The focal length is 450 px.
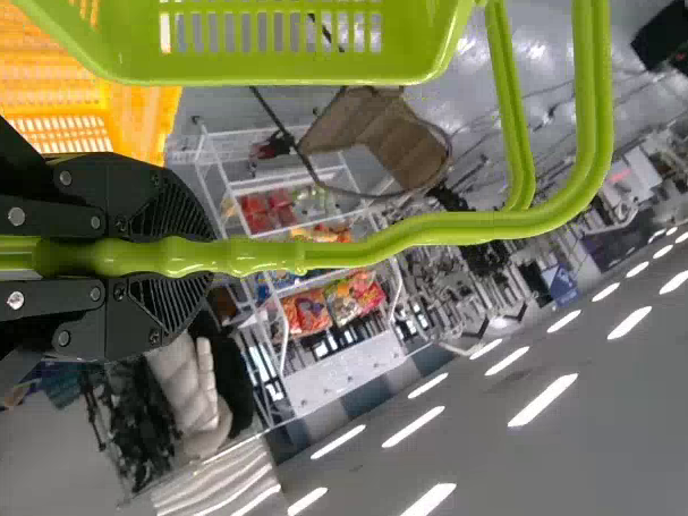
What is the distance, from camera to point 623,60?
3.894m

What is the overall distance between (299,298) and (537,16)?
2.159m

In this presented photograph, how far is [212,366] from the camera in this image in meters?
3.684

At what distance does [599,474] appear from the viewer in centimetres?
299.0

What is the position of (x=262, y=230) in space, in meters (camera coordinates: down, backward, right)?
(-0.134, -2.187, -0.399)

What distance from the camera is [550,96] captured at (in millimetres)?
3965

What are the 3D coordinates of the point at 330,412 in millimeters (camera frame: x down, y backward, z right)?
(3356, -9696, -294)

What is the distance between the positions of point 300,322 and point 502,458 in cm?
297.1

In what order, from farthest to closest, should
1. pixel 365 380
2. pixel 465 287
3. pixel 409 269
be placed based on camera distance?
pixel 409 269, pixel 465 287, pixel 365 380

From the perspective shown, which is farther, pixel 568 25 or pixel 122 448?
pixel 122 448

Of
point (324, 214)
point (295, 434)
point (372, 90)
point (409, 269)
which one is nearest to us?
point (372, 90)

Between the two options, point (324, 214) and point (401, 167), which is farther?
point (324, 214)

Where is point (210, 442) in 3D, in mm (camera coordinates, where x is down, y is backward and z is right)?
(1472, -3543, -1064)

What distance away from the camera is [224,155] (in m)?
2.405

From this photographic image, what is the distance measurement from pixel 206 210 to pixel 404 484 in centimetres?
358.9

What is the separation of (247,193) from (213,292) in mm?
2405

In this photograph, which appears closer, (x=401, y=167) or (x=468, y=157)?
(x=401, y=167)

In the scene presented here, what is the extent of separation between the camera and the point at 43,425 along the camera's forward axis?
14.040 ft

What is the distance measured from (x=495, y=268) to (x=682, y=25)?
7.989 feet

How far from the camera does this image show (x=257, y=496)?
3.936 meters

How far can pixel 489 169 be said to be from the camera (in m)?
5.382

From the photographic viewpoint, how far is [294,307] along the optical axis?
7.107ft

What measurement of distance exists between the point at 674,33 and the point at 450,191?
2252 millimetres
